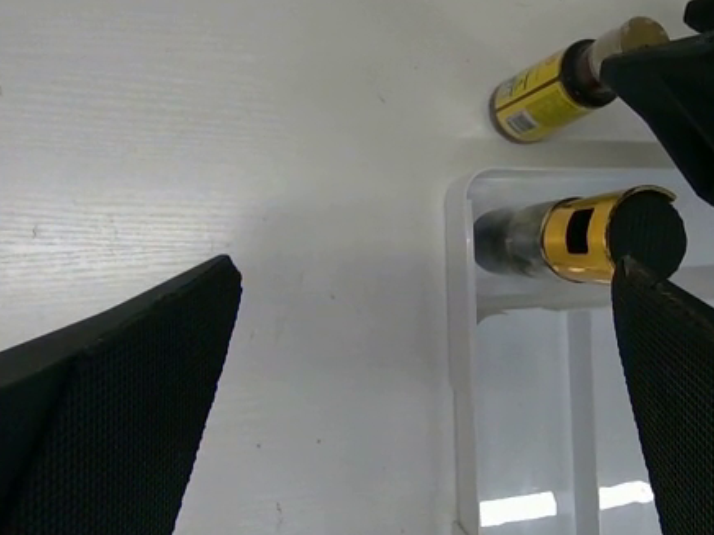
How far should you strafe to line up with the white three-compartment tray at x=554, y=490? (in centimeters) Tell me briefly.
Should be 7.5 cm right.
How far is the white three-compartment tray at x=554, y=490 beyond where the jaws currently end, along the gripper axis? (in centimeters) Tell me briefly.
3.3 cm along the approach axis.
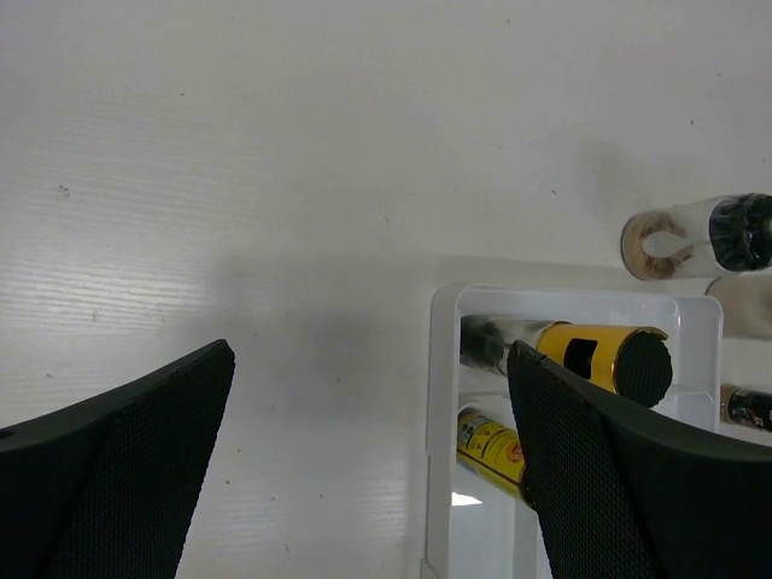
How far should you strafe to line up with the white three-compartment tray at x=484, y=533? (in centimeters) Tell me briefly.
Should be 8.6 cm right.
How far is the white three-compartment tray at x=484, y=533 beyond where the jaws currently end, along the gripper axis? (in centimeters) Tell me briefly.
1.2 cm along the approach axis.
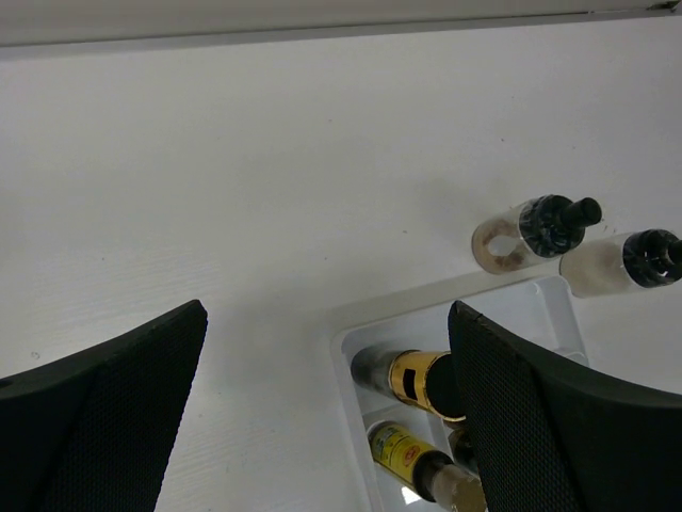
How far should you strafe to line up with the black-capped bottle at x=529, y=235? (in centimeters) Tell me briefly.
Should be 18.3 cm right.
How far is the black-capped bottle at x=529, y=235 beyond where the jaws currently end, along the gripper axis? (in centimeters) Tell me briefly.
18.8 cm along the approach axis.
